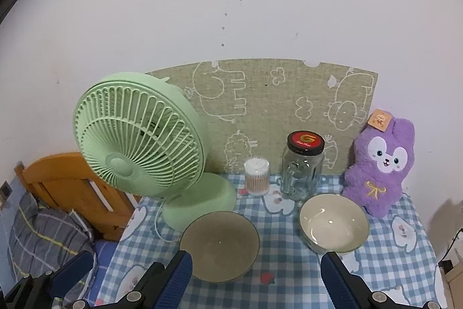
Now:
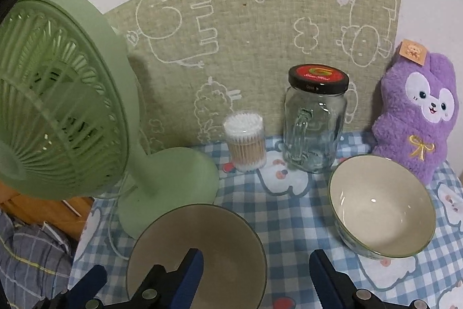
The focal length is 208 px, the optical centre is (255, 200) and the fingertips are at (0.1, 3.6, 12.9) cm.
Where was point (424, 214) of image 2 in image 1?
[363, 233]
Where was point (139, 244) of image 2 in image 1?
[186, 232]
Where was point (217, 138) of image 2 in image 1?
[238, 170]
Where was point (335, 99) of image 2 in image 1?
[314, 158]
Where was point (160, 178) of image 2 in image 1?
[198, 192]
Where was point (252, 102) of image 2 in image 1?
[264, 150]
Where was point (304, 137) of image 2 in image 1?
[293, 179]
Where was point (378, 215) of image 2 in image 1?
[333, 232]
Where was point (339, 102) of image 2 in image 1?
[317, 159]
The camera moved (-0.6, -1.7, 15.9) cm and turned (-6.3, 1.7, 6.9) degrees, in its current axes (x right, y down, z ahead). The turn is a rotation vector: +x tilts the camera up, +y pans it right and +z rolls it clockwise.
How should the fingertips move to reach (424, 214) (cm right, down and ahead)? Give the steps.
In image 1: (363, 233)
Lens distortion: too large to triangulate
Depth by eye ≈ 16.9 cm
Right of the camera ≈ 18.2 cm
Down from the camera ≈ 1.5 cm
From the fingertips = (right, down, depth) − fingertips = (18.2, 1.5, 16.9) − (0.1, 3.6, 12.9) = (18.1, -2.1, 4.0) cm
If I closed now, would that point be between the fingertips? no
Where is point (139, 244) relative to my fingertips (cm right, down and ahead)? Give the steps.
In image 1: (186, 232)
Lens distortion: too large to triangulate
Depth by eye ≈ 17.1 cm
Right of the camera ≈ -11.0 cm
Down from the camera ≈ 4.2 cm
From the fingertips = (right, down, depth) − fingertips = (-11.0, 4.2, 17.1) − (0.1, 3.6, 12.9) = (-11.1, 0.6, 4.2) cm
If I closed now, would that point be between the fingertips? no
